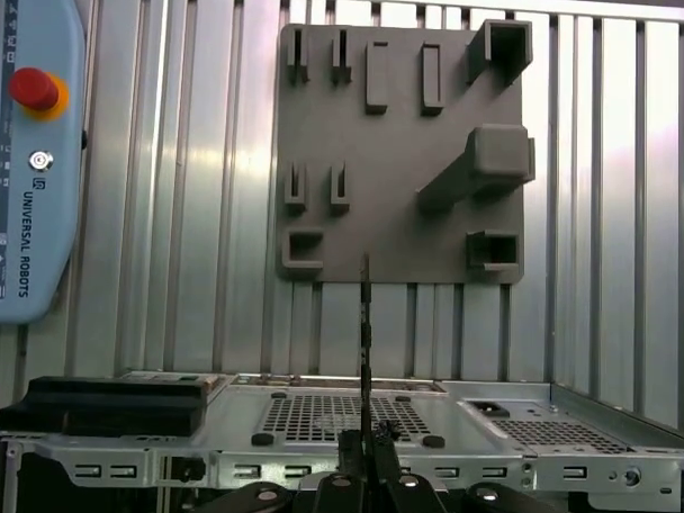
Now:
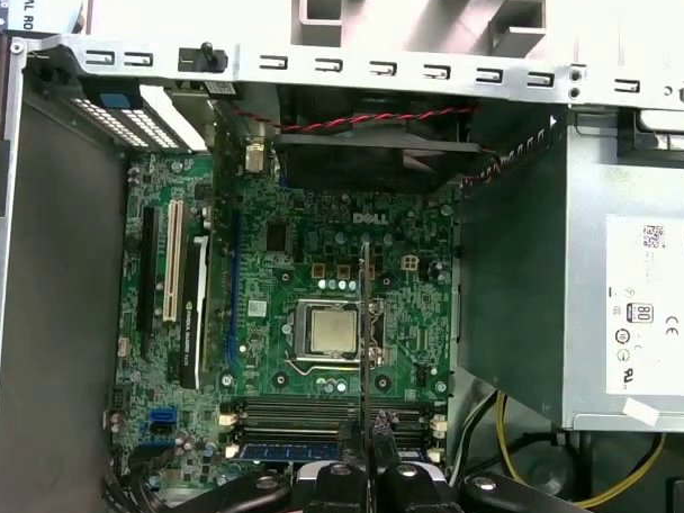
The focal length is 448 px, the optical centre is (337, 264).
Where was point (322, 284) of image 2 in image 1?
hidden
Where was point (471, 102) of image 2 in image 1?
hidden
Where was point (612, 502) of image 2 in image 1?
out of view
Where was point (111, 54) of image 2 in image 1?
[98, 466]
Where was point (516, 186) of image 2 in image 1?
hidden
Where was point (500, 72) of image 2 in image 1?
[456, 469]
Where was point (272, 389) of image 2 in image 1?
out of view
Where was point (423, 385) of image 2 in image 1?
out of view
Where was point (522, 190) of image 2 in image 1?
hidden
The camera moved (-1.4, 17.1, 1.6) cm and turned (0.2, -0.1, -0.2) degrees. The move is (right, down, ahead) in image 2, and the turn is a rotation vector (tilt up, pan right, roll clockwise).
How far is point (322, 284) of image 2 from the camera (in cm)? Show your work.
In image 1: hidden, so can't triangulate
Depth: about 32.4 cm
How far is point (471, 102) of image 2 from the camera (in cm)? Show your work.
In image 1: hidden, so can't triangulate
Depth: about 18.9 cm
